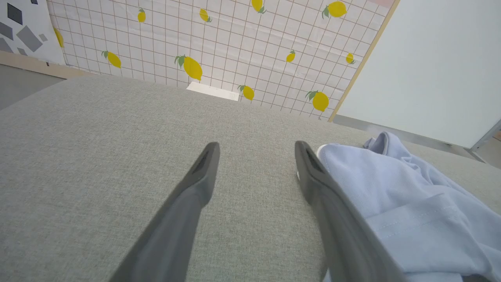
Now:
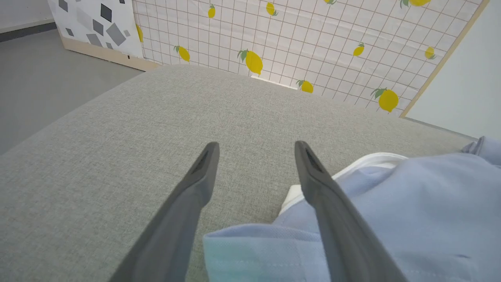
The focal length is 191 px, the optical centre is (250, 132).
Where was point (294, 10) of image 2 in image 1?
[227, 18]
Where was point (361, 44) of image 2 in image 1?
[292, 51]
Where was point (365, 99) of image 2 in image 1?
[301, 101]
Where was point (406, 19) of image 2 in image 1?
[328, 28]
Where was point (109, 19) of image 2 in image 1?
[20, 22]
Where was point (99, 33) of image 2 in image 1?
[7, 37]
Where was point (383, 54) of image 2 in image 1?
[312, 60]
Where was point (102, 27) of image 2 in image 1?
[11, 30]
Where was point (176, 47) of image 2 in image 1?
[104, 53]
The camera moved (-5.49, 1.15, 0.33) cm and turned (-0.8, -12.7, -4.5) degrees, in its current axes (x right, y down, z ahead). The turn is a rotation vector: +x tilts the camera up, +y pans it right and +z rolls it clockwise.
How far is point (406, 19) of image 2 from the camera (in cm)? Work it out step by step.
In image 1: (328, 28)
Lens distortion: too large to triangulate
Depth by eye ≈ 61.4 cm
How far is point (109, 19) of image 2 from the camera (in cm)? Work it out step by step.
In image 1: (20, 22)
Lens distortion: too large to triangulate
Depth by eye ≈ 88.8 cm
